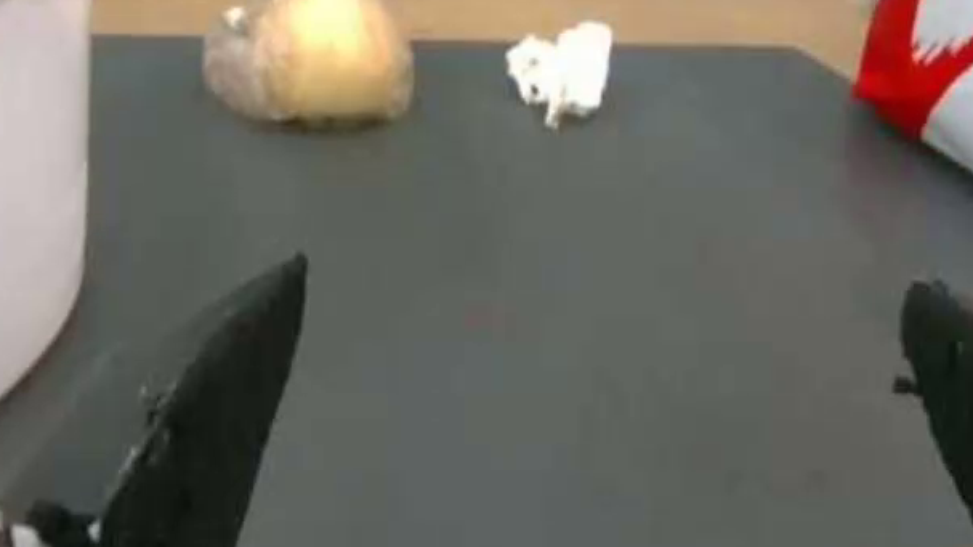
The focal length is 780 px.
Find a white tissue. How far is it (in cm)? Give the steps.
Position in the image: (560, 76)
Edge pixels: (518, 88), (607, 66)
Span in the image = sqrt((607 - 518)^2 + (88 - 66)^2) = 92 px
True span: about 5.3 cm
Depth = focal length * true span / span in the image = 780 * 5.3 / 92 = 44.9 cm
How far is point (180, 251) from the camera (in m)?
0.295
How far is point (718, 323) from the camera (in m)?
0.297
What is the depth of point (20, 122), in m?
0.199
